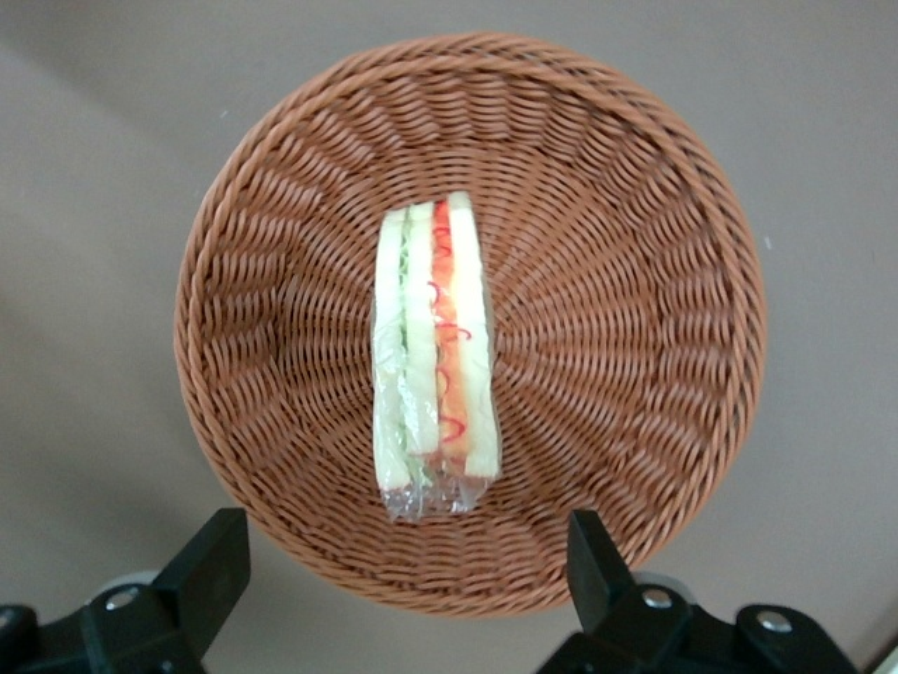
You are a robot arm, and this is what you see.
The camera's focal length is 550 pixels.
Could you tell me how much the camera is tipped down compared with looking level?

81 deg

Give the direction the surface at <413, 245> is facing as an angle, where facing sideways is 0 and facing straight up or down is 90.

44 deg

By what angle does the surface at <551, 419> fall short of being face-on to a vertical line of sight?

3 deg

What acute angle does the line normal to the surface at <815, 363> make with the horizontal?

90 deg

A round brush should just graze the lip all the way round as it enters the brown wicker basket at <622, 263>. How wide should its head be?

27.4 cm

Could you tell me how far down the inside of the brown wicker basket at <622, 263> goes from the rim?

4.3 cm

